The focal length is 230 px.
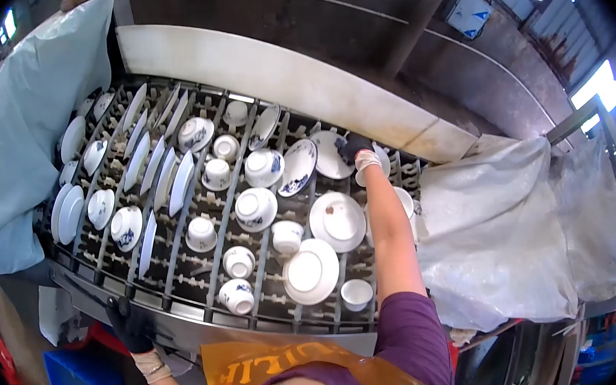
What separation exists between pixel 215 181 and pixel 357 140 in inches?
15.03

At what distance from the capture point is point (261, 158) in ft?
1.832

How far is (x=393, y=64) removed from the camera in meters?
2.194

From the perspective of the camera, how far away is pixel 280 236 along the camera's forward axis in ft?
1.670

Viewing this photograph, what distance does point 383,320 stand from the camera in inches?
10.20

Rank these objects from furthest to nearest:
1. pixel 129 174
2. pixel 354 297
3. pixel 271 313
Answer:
1. pixel 271 313
2. pixel 354 297
3. pixel 129 174

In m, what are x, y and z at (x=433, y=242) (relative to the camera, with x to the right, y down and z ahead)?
(0.377, 0.149, 0.604)

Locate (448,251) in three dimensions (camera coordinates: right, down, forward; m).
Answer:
(0.436, 0.181, 0.596)

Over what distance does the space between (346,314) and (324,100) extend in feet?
2.304

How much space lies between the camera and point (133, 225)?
40.7 cm

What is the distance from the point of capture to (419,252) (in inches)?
24.32

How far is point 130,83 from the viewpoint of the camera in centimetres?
57.7

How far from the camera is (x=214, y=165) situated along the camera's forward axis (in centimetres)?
53.3

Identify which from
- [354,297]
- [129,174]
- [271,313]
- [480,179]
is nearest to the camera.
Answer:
[129,174]

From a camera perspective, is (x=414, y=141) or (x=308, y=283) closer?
(x=308, y=283)

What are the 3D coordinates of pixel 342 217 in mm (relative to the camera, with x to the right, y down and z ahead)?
(87, 63, 572)

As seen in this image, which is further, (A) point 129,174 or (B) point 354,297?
(B) point 354,297

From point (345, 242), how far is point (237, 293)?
0.283 meters

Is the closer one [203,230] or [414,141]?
[203,230]

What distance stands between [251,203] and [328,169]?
22.3 cm

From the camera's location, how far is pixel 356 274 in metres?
0.599

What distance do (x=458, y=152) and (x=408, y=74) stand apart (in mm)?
2040

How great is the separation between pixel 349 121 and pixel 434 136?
28.3cm
